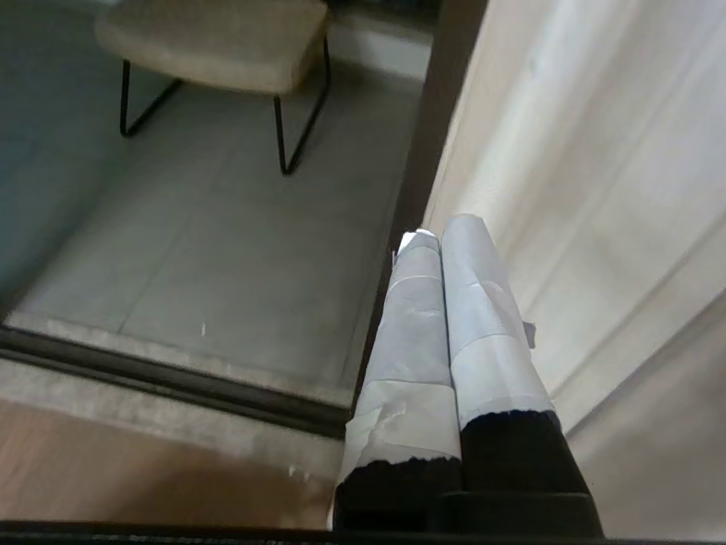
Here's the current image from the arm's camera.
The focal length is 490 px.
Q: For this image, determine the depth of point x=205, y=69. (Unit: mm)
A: 1403 millimeters
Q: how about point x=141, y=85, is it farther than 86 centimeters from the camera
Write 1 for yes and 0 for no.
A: 1
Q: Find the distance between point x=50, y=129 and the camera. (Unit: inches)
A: 66.4 inches
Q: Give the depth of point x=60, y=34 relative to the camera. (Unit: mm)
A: 1983 millimeters
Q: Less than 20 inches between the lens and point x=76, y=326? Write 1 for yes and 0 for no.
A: 0
